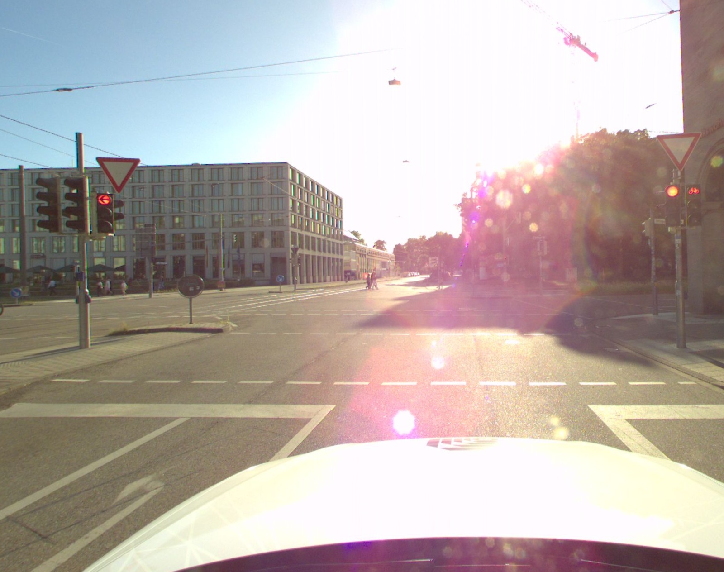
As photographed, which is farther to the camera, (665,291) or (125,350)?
(665,291)

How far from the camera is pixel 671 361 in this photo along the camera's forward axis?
21.7 feet

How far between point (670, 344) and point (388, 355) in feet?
18.9

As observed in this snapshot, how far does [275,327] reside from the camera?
13.6 metres

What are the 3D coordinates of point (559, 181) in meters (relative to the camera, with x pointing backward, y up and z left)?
(-38.65, 9.88, -18.79)

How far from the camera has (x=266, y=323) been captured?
48.4 ft

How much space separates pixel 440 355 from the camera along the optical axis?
327 inches

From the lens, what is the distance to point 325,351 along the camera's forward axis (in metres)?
9.24

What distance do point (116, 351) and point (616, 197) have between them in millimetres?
40560

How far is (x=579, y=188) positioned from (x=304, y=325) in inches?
1329

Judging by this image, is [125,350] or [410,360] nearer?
[410,360]

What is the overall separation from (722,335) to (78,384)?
11.5m

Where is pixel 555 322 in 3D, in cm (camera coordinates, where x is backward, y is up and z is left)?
(-1270, -114, -600)

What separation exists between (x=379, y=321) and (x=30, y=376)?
8453mm

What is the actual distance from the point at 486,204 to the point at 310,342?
3976 cm

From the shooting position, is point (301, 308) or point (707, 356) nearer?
point (707, 356)

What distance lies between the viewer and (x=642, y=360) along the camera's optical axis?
697 centimetres

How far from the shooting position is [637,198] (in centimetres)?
3715

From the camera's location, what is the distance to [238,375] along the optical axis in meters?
7.39

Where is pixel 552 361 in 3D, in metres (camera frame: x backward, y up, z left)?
(-7.23, -1.32, -3.34)

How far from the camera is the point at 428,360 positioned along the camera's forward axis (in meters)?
7.93

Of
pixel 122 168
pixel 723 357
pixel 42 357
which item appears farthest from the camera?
pixel 122 168

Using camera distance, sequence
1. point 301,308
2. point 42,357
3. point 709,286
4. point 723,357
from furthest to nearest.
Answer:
point 301,308 → point 709,286 → point 42,357 → point 723,357
